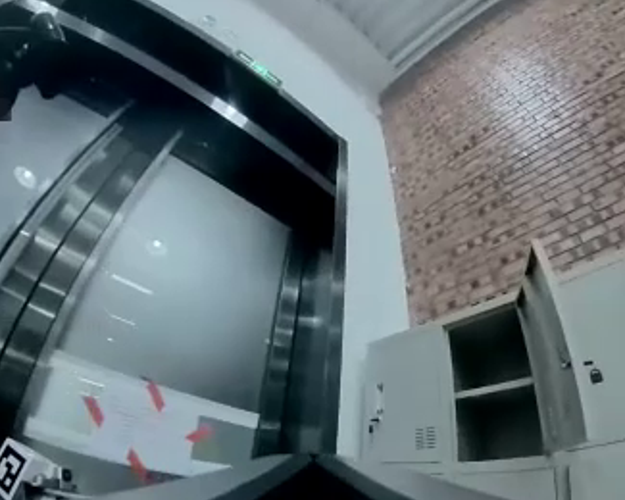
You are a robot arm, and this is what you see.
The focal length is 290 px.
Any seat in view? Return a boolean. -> False
So which is further, the surface at (x=499, y=454) or the surface at (x=522, y=124)? -> The surface at (x=522, y=124).
